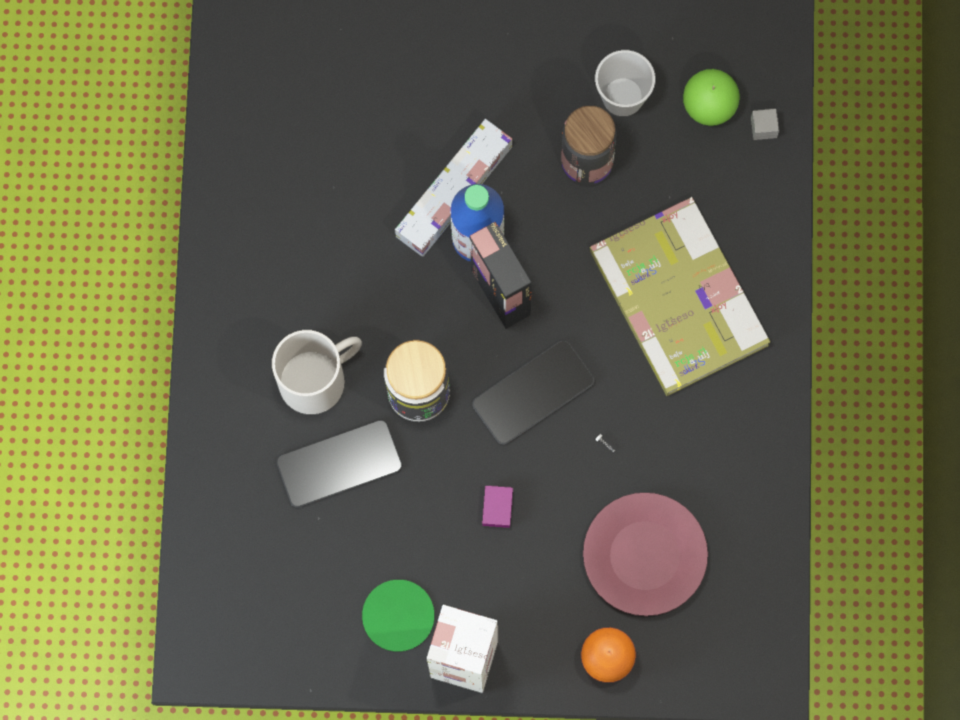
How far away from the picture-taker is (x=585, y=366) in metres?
3.866

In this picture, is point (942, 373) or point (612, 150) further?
point (942, 373)

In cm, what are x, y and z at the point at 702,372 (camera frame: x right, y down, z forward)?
(29.5, 1.7, 384.9)

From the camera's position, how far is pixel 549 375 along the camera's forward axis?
3.863 m

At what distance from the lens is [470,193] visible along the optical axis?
372.6 cm

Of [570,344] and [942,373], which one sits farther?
[942,373]

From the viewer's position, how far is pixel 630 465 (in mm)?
3842

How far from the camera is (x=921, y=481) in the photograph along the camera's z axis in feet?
15.261

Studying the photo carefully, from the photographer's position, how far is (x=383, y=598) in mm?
3800

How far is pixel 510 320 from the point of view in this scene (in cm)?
385.5

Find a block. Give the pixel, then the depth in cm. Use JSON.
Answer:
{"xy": [497, 506], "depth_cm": 381.2}

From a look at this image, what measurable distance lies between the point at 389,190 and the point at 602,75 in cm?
32.7

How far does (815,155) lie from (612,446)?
110.1 centimetres

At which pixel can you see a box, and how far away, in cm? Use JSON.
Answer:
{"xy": [462, 648], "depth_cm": 359.3}

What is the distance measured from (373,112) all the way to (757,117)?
20.54 inches

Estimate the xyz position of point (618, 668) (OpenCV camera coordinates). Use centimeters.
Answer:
(17.8, 39.6, 372.3)

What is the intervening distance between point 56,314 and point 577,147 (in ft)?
4.137

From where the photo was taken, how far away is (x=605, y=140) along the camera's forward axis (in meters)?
3.793

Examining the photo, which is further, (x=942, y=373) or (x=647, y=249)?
(x=942, y=373)
